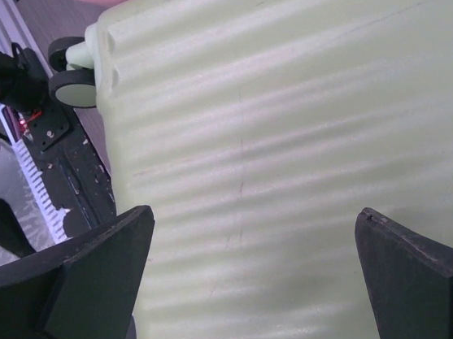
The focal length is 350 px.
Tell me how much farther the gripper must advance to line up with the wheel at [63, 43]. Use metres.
About 0.207 metres, forward only.
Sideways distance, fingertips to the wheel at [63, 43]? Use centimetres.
From here, 17.1 centimetres left.
